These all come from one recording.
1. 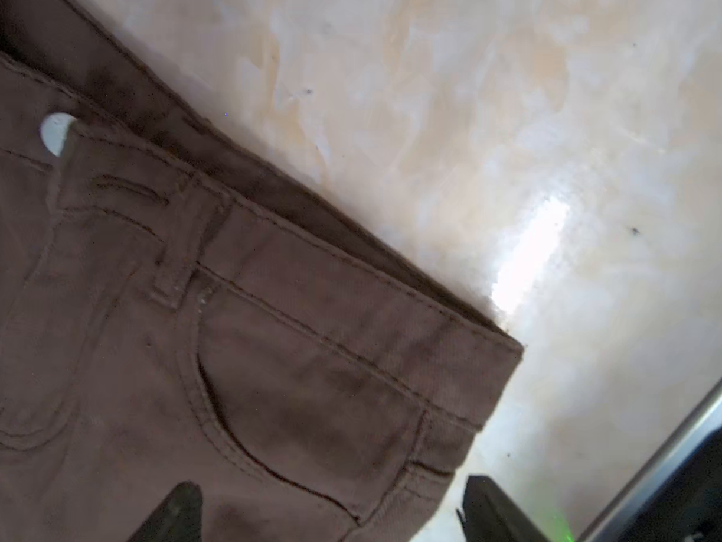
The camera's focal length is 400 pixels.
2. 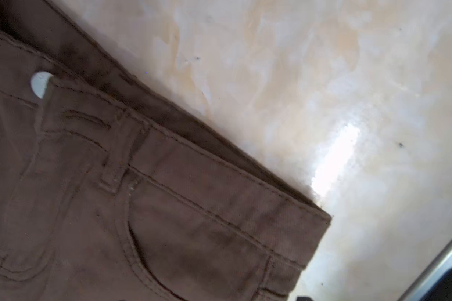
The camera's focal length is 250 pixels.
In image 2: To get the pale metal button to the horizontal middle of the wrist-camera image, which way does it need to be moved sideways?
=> Right.
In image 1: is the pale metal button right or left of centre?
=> Left.
